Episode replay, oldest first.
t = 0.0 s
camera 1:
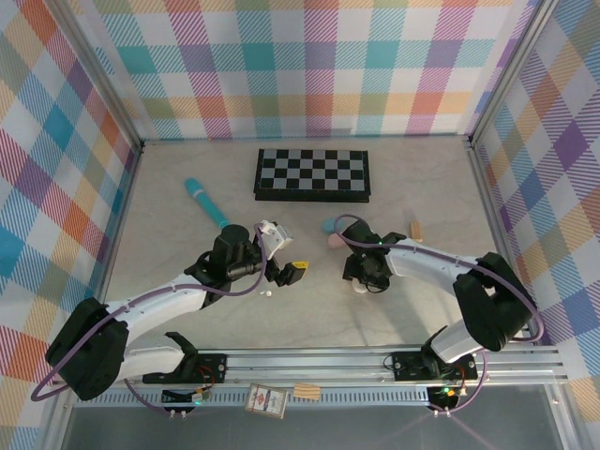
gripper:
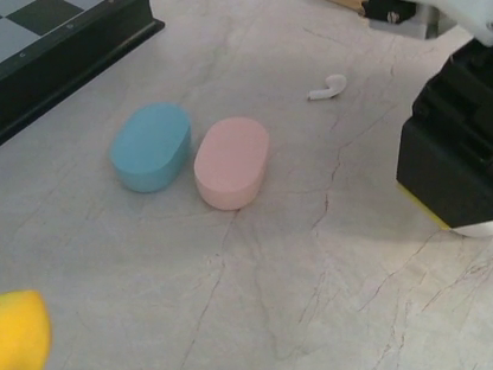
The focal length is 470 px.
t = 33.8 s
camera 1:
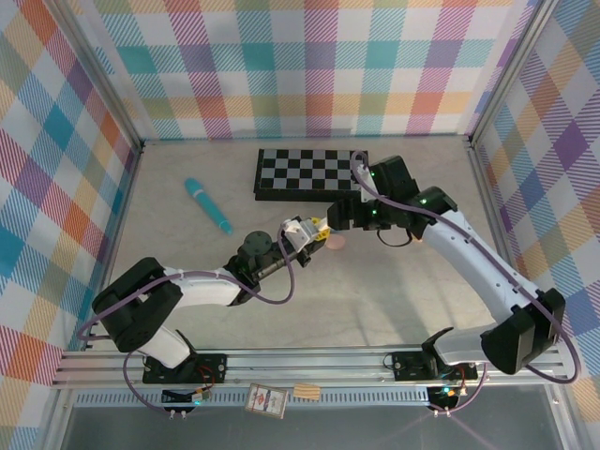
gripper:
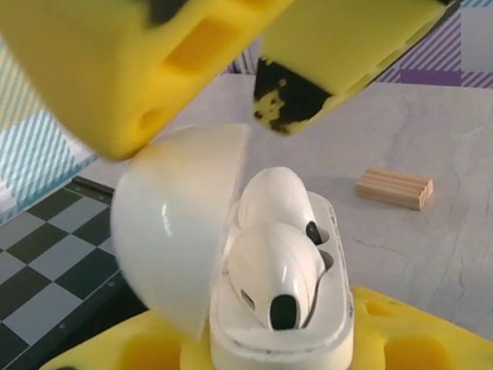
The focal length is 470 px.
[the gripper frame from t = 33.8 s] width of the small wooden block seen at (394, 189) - 3.0 cm.
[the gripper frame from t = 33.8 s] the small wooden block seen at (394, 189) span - 6.2 cm.
